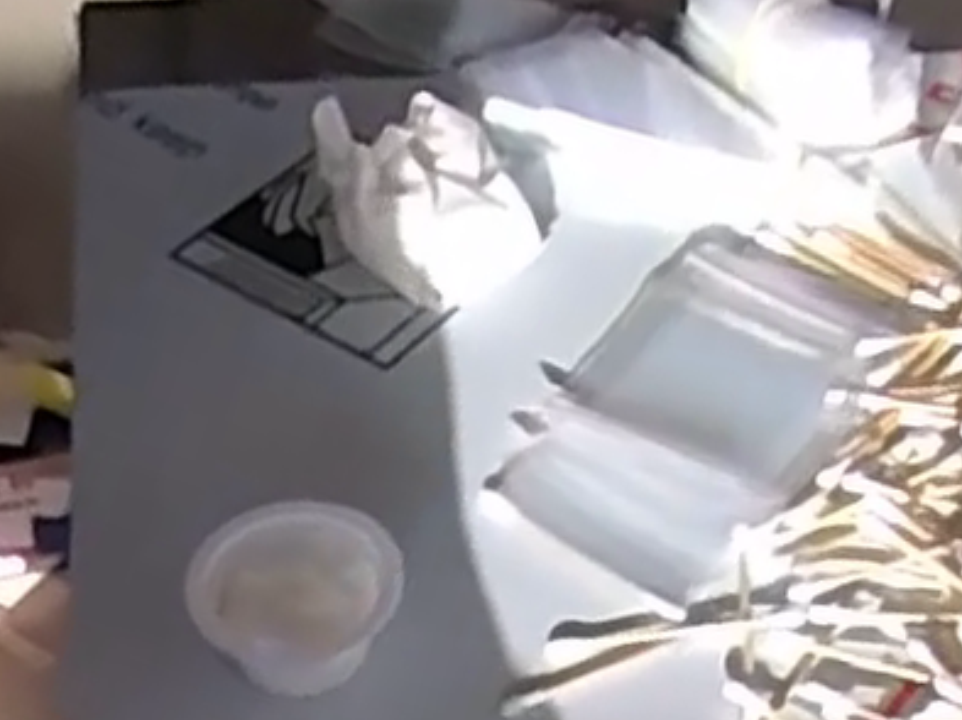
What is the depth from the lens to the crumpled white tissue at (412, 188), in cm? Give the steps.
Edges: (329, 212), (535, 213)
Physical span parallel to the image plane: about 6.9 cm
Span in pixels = sqrt((535 - 329)^2 + (213 - 212)^2) = 206 px
Focal length: about 1670 px
Distance from the camera = focal length * physical span / span in pixels = 1670 * 6.9 / 206 = 55.9 cm
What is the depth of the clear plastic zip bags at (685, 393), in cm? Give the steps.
Edges: (779, 256), (587, 560)
Physical span parallel to the image plane: about 11.1 cm
Span in pixels = sqrt((779 - 587)^2 + (560 - 256)^2) = 360 px
Distance from the camera = focal length * physical span / span in pixels = 1670 * 11.1 / 360 = 51.5 cm
